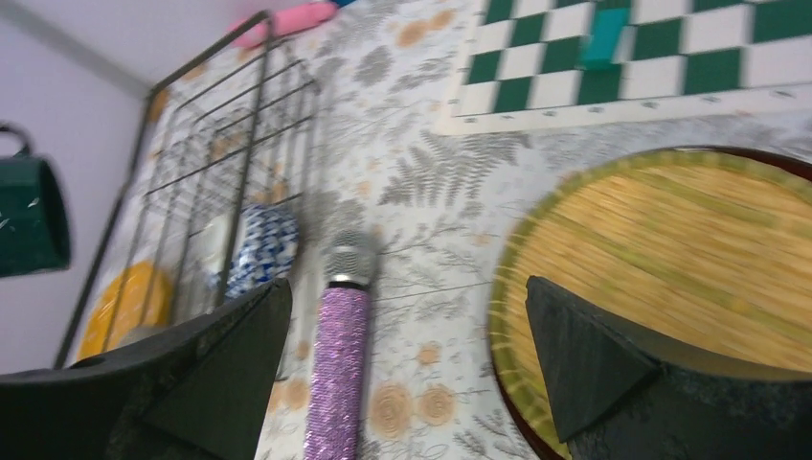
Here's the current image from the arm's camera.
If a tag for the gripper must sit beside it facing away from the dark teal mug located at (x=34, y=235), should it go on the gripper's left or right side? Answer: right
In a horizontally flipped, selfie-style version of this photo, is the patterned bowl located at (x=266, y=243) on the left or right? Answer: right
